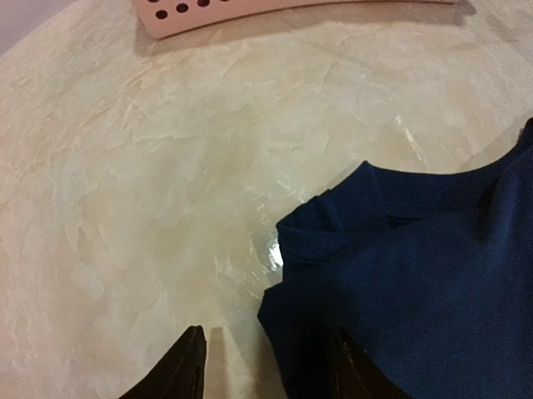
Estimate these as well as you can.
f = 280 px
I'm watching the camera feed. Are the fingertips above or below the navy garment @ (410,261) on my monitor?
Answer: below
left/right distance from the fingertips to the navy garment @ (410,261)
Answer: 6 centimetres right
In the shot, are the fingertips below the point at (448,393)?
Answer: no
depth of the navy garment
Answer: 11 centimetres
